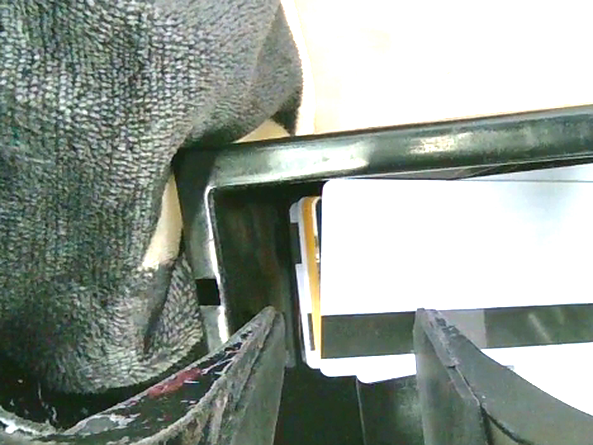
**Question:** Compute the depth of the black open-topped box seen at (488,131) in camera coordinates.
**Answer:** About 10.8 centimeters

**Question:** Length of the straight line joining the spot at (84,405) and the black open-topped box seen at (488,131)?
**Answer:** About 11.3 centimeters

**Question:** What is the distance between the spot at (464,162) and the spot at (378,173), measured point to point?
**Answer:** About 1.9 centimeters

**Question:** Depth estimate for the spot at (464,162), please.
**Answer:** About 11.2 centimeters

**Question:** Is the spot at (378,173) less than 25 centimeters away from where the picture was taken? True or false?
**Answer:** True

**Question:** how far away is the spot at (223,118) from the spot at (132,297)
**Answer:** About 4.5 centimeters

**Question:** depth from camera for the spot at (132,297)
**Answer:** About 12.7 centimeters

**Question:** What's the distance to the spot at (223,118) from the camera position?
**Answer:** About 13.1 centimeters

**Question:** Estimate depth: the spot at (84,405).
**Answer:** About 13.6 centimeters

